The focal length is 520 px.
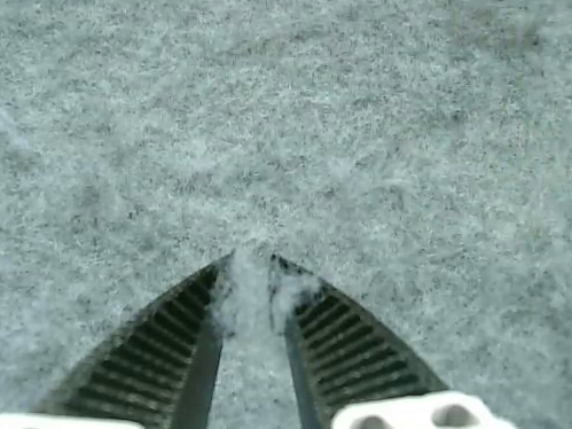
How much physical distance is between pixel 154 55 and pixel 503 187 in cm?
13.5

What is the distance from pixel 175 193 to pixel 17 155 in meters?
0.053

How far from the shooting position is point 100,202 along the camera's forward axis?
0.546 feet

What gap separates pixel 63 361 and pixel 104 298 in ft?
0.068

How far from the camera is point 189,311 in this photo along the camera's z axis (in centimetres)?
11.1

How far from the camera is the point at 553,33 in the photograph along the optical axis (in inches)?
8.37

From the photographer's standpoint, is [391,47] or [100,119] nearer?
[100,119]

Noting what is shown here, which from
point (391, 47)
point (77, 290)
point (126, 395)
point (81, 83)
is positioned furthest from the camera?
point (391, 47)

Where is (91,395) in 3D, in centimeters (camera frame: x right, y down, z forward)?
(-3.1, 2.8, 8.2)

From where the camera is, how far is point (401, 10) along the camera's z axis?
0.677 ft

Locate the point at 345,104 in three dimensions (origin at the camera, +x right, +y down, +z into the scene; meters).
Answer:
(0.022, -0.040, 0.189)

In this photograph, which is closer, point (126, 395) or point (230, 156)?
point (126, 395)

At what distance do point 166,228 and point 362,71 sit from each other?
94 mm

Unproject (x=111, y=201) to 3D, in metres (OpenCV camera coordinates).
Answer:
(-0.057, -0.004, 0.167)

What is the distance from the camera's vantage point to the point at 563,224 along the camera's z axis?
18.6cm

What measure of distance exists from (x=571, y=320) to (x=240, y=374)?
4.33 inches

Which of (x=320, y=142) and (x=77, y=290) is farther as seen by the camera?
(x=320, y=142)

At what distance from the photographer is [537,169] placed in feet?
0.629

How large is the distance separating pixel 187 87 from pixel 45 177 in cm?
5.7

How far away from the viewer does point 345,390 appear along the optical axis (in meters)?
0.085

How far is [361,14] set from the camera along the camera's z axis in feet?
0.667

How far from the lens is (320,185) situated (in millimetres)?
179

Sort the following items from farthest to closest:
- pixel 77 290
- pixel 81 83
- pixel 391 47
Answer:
pixel 391 47 → pixel 81 83 → pixel 77 290
